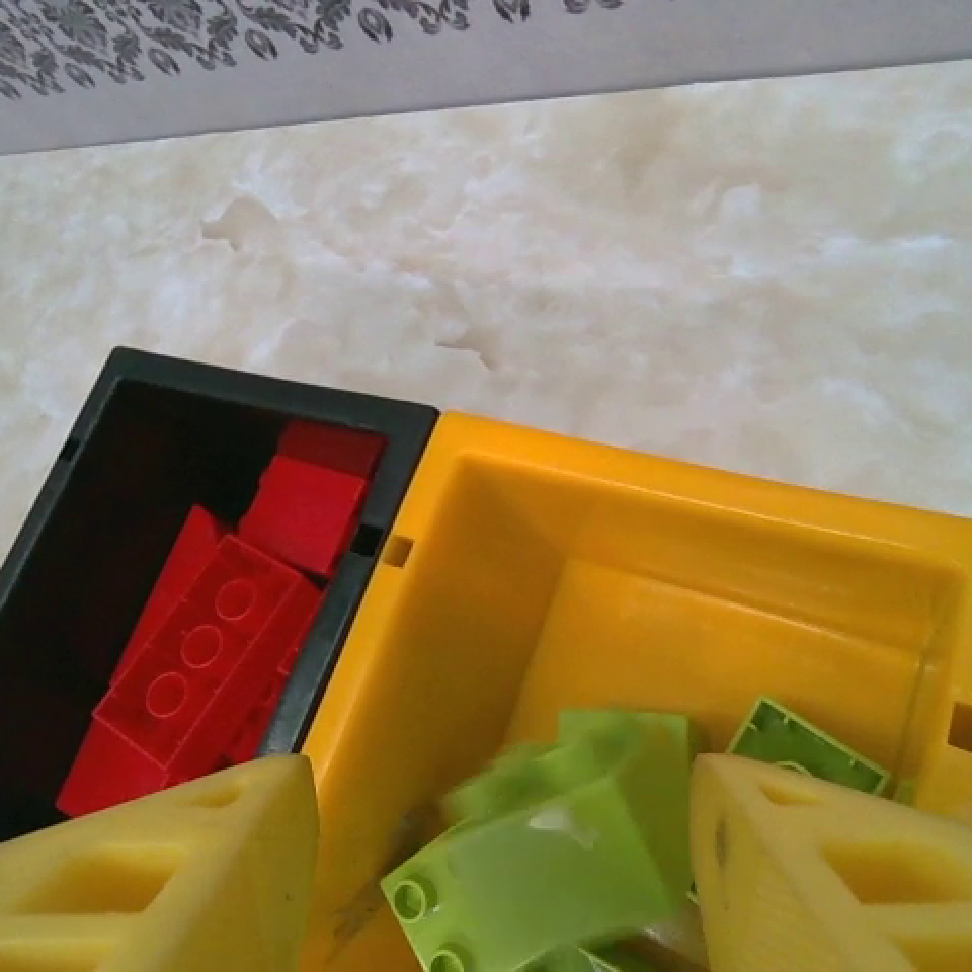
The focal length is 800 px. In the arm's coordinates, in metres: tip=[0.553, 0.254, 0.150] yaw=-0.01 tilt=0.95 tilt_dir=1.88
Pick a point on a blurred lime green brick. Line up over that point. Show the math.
Blurred lime green brick: at (547, 821)
Spot straight below the gripper: (657, 823)
Offset right in the image ~ -0.022 m
Offset up in the image ~ 0.001 m
Image right, in the arm's axes = (cos(yaw), sin(yaw)) = (cos(-0.01), sin(-0.01)) = (1.000, -0.010)
Image up, in the arm's axes = (-sin(yaw), cos(yaw)) = (0.010, 1.000)
Move = offset right * image right + offset up * image up = -0.022 * (1.000, -0.010) + 0.001 * (0.010, 1.000) = (-0.022, 0.001) m
New position = tip + move = (0.553, 0.254) + (-0.022, 0.001) = (0.531, 0.255) m
Length of the move = sqrt((-0.022)**2 + 0.001**2) = 0.022 m
Lined up before moving (within 0.02 m)? 0.022 >= 0.02, so no
